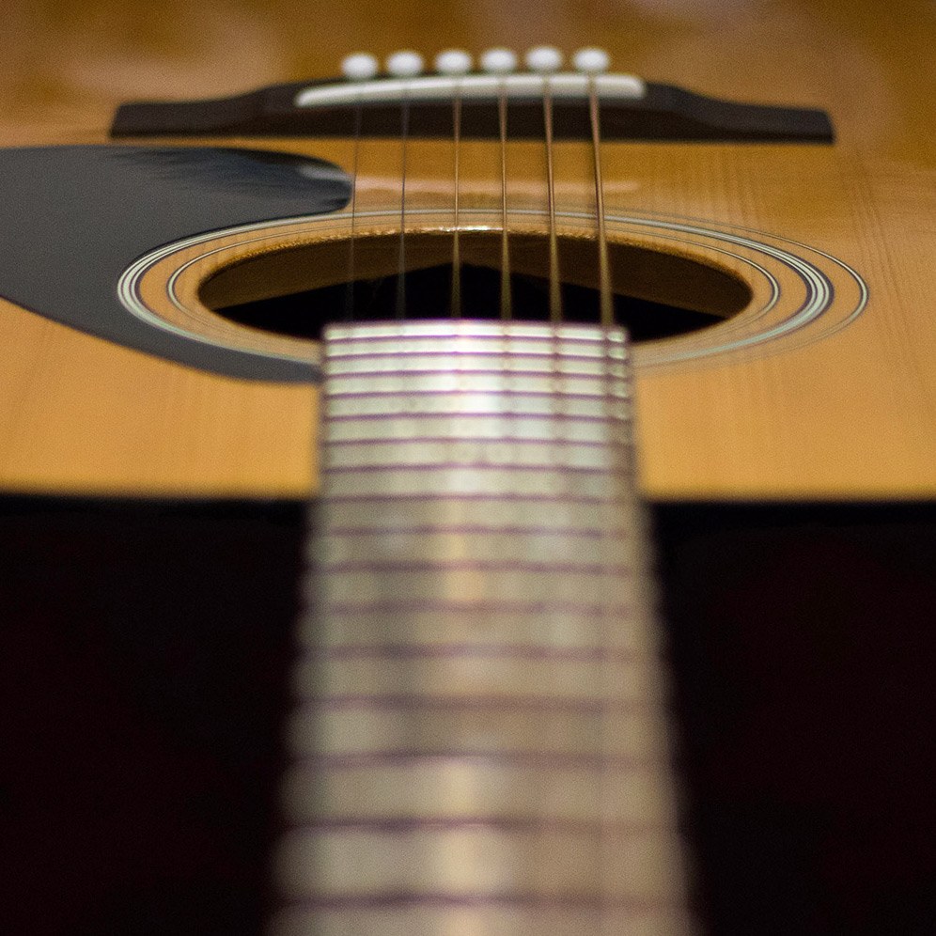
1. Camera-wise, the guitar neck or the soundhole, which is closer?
I'd say the guitar neck.
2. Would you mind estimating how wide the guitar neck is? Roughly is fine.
0.05m
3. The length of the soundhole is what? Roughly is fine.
I'd say 0.11m.
